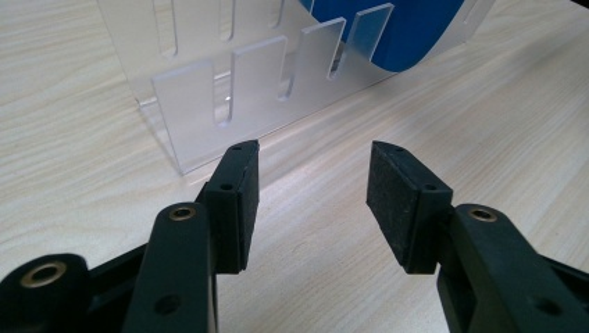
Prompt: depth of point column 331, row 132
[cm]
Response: 20.5

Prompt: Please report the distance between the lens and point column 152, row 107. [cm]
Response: 19.8

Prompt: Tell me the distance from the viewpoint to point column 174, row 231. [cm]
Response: 6.7

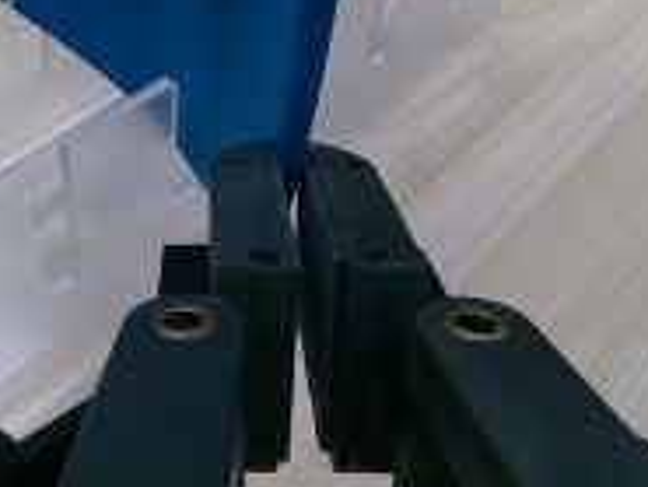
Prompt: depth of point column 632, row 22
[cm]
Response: 30.0

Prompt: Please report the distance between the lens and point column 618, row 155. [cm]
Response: 25.5

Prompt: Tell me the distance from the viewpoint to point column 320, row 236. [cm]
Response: 9.6

